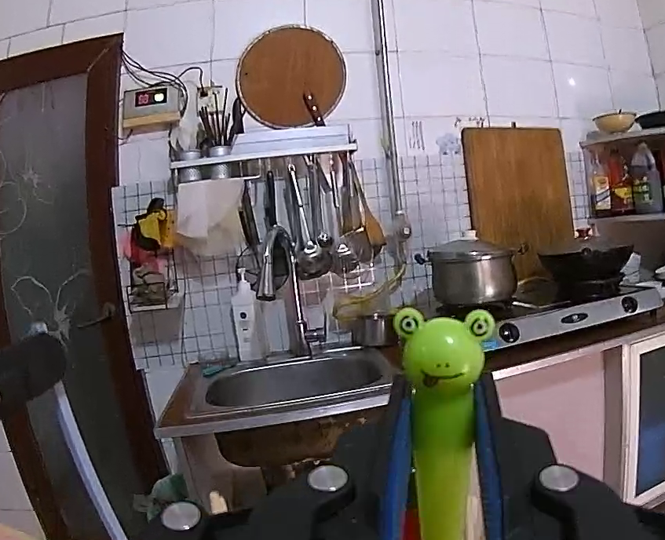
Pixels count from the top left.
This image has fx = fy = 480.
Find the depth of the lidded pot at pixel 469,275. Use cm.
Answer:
About 125.3 centimetres
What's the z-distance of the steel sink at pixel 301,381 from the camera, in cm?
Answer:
About 121.4 centimetres
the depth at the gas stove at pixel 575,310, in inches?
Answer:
About 46.9 inches
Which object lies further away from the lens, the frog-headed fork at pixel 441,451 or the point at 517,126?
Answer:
The point at 517,126
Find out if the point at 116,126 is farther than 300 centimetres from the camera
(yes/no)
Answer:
No
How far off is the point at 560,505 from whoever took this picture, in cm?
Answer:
About 6.5 centimetres
